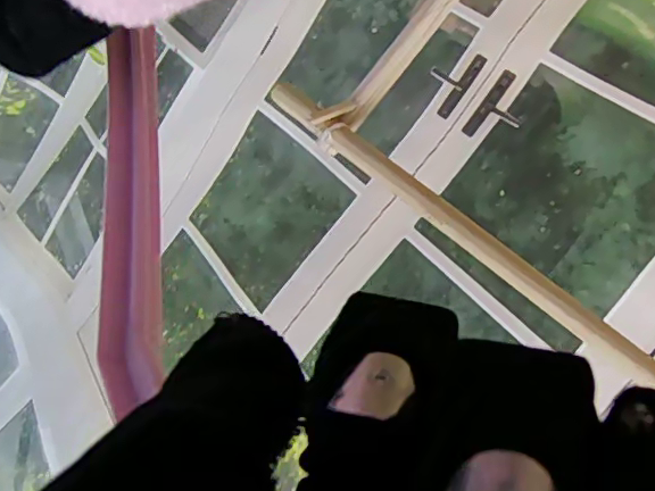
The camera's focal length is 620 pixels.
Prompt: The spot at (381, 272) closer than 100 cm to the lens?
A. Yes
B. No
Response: A

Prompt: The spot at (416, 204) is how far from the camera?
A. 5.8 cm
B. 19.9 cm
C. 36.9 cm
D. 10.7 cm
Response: C

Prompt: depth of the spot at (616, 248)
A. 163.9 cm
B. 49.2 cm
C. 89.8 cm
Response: B

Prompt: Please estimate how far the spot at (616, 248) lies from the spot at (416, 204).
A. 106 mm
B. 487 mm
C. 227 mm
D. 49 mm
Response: C

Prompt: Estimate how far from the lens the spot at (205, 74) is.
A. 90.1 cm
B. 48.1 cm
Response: A

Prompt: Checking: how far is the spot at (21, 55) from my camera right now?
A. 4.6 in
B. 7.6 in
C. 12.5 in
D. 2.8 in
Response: B

